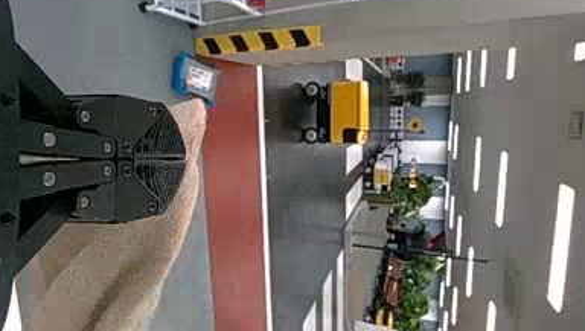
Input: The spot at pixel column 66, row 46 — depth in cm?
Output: 128 cm.
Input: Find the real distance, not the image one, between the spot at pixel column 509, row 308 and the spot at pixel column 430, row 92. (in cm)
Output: 983 cm.
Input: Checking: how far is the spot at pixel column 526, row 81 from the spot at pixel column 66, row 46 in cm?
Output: 529 cm.
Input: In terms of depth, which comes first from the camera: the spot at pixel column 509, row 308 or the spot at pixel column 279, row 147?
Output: The spot at pixel column 279, row 147.
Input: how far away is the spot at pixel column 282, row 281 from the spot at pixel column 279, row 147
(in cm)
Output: 143 cm.
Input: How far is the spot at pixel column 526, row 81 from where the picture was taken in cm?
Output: 449 cm.
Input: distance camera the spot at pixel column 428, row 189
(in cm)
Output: 885 cm.
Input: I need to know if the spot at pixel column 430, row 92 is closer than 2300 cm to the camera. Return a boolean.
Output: True
